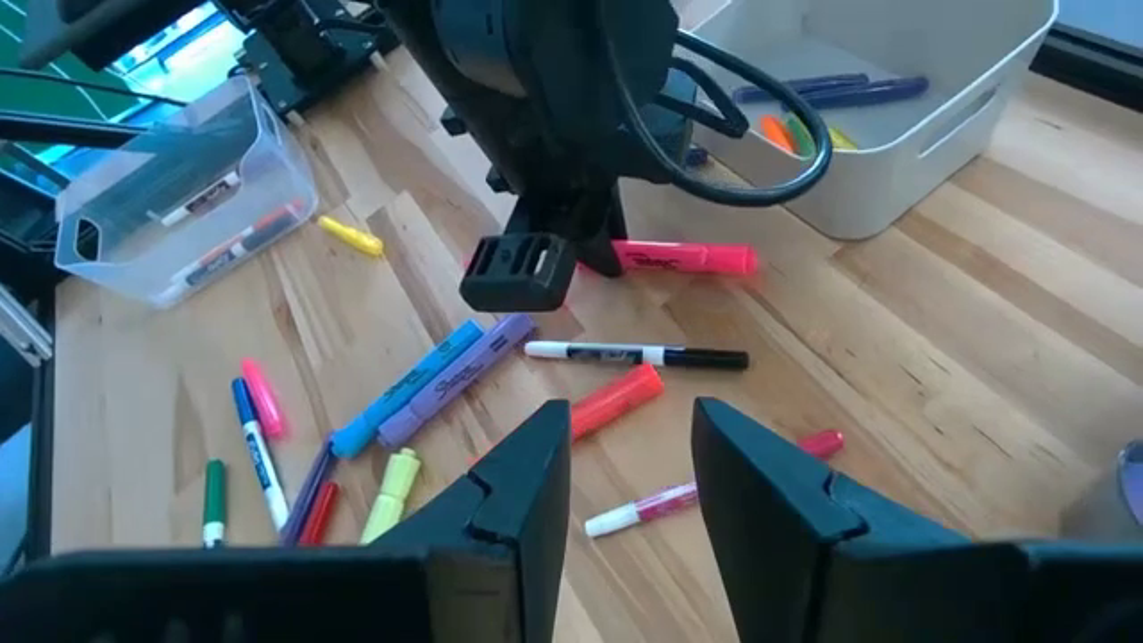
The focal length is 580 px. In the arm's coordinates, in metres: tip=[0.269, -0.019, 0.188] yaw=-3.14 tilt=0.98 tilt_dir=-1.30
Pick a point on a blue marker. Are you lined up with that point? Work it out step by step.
Blue marker: at (350, 438)
Where the gripper would land, going straight down: (763, 582)
Gap right in the image: about -0.235 m
Gap up in the image: about 0.089 m
Image right, in the arm's axes = (cos(yaw), sin(yaw)) = (cos(-3.14), sin(-3.14)) = (-1.000, -0.002)
Image up, in the arm's axes = (-sin(yaw), cos(yaw)) = (0.002, -1.000)
Move = gap right * image right + gap up * image up = -0.235 * (-1.000, -0.002) + 0.089 * (0.002, -1.000) = (0.235, -0.089) m
Goal = tip + move = (0.269, -0.019) + (0.235, -0.089) = (0.504, -0.108) m
Length of the move = sqrt(0.235^2 + (-0.089)^2) = 0.251 m
Lined up (within 0.02 m)? 0.251 >= 0.02, so no
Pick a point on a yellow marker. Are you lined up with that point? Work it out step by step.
Yellow marker: at (402, 467)
Where the gripper would land, going straight down: (763, 582)
Gap right in the image: about -0.194 m
Gap up in the image: about 0.068 m
Image right, in the arm's axes = (cos(yaw), sin(yaw)) = (cos(-3.14), sin(-3.14)) = (-1.000, -0.002)
Image up, in the arm's axes = (-sin(yaw), cos(yaw)) = (0.002, -1.000)
Move = gap right * image right + gap up * image up = -0.194 * (-1.000, -0.002) + 0.068 * (0.002, -1.000) = (0.194, -0.068) m
Goal = tip + move = (0.269, -0.019) + (0.194, -0.068) = (0.463, -0.087) m
Length of the move = sqrt(0.194^2 + (-0.068)^2) = 0.206 m
Lined up (within 0.02 m)? 0.206 >= 0.02, so no
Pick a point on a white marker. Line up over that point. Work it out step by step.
White marker: at (259, 454)
Where the gripper would land, going straight down: (763, 582)
Gap right in the image: about -0.312 m
Gap up in the image: about 0.088 m
Image right, in the arm's axes = (cos(yaw), sin(yaw)) = (cos(-3.14), sin(-3.14)) = (-1.000, -0.002)
Image up, in the arm's axes = (-sin(yaw), cos(yaw)) = (0.002, -1.000)
Move = gap right * image right + gap up * image up = -0.312 * (-1.000, -0.002) + 0.088 * (0.002, -1.000) = (0.312, -0.087) m
Goal = tip + move = (0.269, -0.019) + (0.312, -0.087) = (0.581, -0.106) m
Length of the move = sqrt(0.312^2 + (-0.087)^2) = 0.324 m
Already lined up (within 0.02 m)? 0.324 >= 0.02, so no
